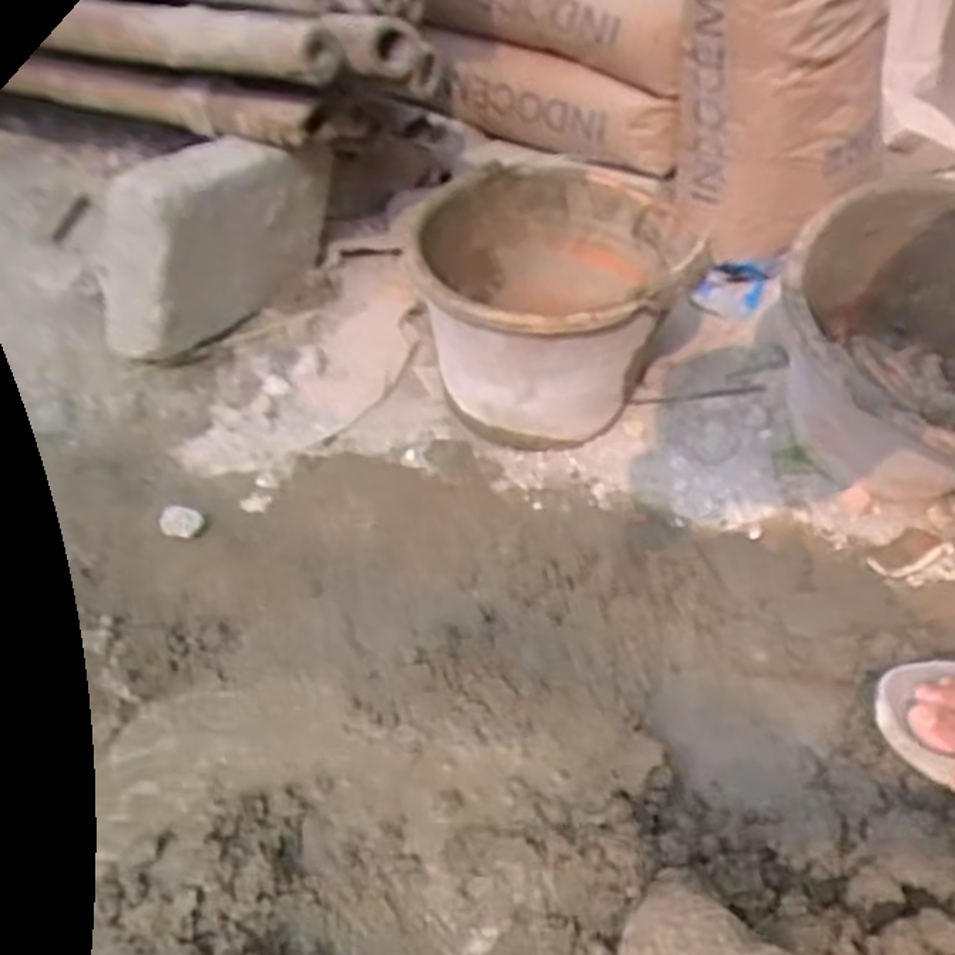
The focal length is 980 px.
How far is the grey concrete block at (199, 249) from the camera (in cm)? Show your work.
Edges: (94, 251), (319, 251)
Physical size: about 25.9 cm
Apparent size = 319 - 94 = 225 px
Depth = focal length * physical size / apparent size = 980 * 25.9 / 225 = 112.8 cm
